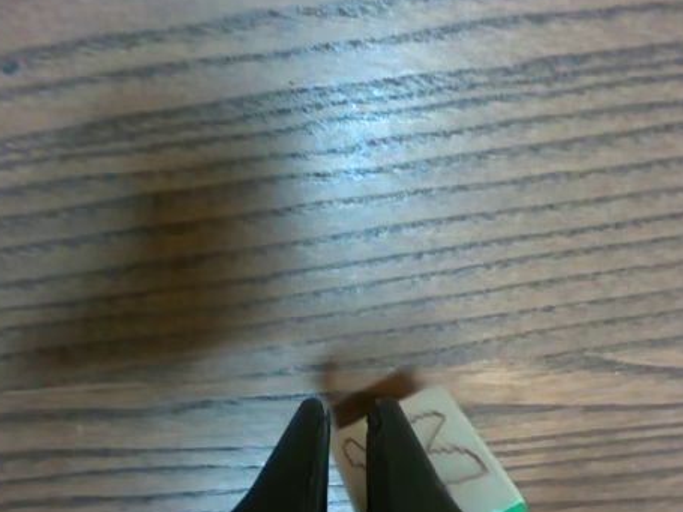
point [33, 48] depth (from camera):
4.0 in
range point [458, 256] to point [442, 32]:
2.2 in
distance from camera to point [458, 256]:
4.9 in
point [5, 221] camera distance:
4.1 in
